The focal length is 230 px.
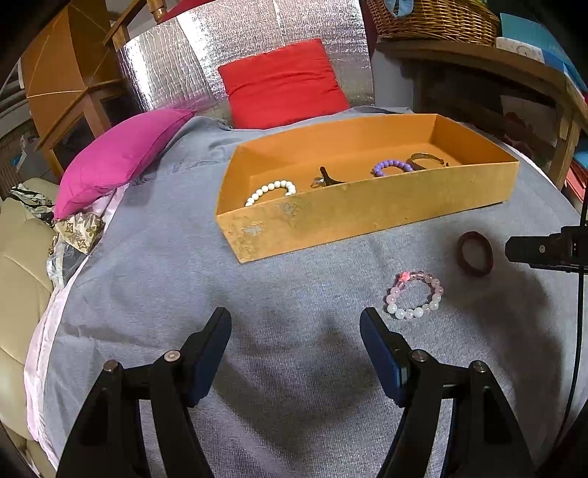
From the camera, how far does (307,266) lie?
0.682 ft

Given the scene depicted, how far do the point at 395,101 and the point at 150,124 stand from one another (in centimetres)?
101.3

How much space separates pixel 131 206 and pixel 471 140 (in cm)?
68.1

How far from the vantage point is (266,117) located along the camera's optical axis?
24.53 inches

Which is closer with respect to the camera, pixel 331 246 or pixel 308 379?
pixel 308 379

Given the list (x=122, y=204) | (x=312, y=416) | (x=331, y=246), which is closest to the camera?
(x=312, y=416)

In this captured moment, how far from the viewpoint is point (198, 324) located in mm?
192

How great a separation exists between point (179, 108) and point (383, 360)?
1041 mm

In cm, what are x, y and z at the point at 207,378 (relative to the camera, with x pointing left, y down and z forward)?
(3.4, 5.0, 7.4)

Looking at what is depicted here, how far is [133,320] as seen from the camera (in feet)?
0.682

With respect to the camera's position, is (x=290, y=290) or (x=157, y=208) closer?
(x=290, y=290)

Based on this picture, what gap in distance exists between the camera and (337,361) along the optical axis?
14.5 cm

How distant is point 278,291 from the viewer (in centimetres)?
19.8

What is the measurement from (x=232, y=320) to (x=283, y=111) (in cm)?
66.8

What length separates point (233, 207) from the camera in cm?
24.0

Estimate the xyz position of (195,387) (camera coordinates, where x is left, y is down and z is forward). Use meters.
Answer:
(0.034, 0.047, 0.063)

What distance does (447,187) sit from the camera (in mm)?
179
